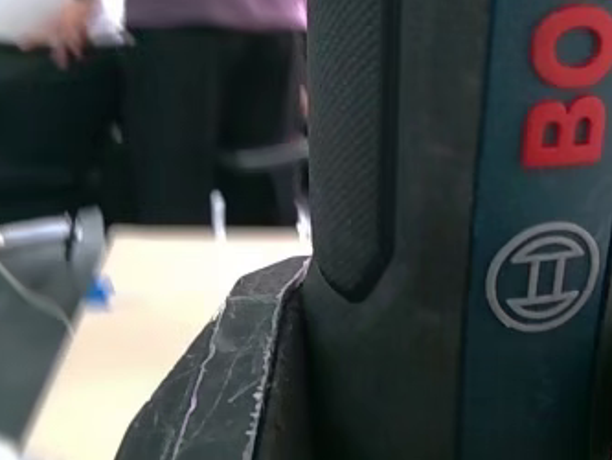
distance from the surface at (362, 127) to the surface at (351, 177): 5 mm
line length the surface at (572, 223) to the surface at (421, 317): 16 mm
viewer distance to the surface at (362, 127): 64 mm
the surface at (572, 223) camera range: 63 mm
distance camera to the surface at (403, 229): 64 mm
range to the surface at (421, 317): 67 mm
